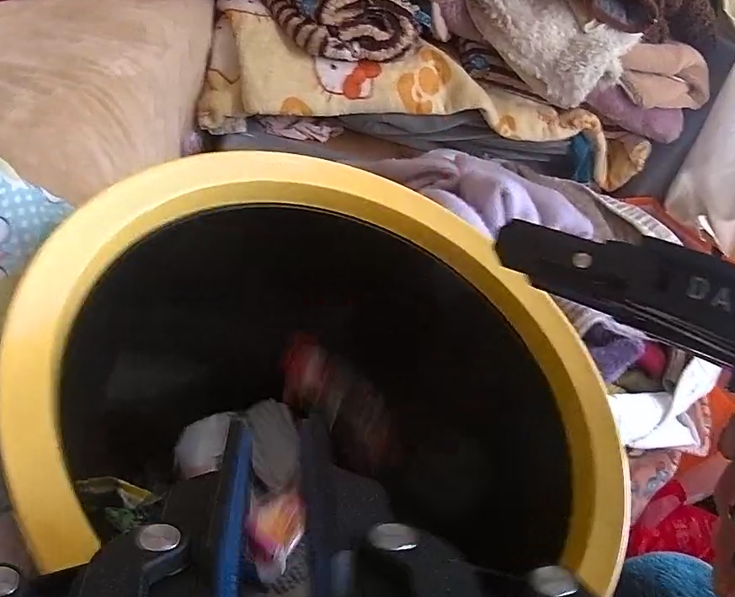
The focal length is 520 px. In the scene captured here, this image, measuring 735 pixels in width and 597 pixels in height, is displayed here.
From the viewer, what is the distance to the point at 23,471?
111 mm

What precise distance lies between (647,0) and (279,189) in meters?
0.685

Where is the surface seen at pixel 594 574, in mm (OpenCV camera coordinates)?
(100, 111, 179)

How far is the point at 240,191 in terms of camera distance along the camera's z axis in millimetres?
252

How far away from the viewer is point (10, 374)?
127 mm

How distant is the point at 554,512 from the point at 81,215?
24.9cm

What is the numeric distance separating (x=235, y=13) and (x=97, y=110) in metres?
0.423

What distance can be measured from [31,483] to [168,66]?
489 mm

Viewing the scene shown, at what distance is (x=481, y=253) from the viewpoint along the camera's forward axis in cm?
29.4

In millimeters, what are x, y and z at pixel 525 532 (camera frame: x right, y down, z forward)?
(81, 111, 226)

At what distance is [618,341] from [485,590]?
1.504ft

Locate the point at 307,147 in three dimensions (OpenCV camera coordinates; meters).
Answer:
(-0.085, -0.226, 0.753)

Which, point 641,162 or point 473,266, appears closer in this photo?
point 473,266

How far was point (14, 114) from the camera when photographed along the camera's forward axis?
0.285m

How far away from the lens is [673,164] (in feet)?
2.665

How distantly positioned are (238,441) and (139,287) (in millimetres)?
135

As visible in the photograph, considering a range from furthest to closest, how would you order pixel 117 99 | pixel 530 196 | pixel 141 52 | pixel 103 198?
pixel 530 196, pixel 141 52, pixel 117 99, pixel 103 198

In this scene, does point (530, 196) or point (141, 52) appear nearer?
point (141, 52)

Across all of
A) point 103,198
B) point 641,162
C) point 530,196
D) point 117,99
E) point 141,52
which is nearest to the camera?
point 103,198

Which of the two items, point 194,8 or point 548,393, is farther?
point 194,8

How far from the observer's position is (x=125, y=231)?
0.199 m

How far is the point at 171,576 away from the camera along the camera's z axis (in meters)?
0.067

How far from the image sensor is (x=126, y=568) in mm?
63
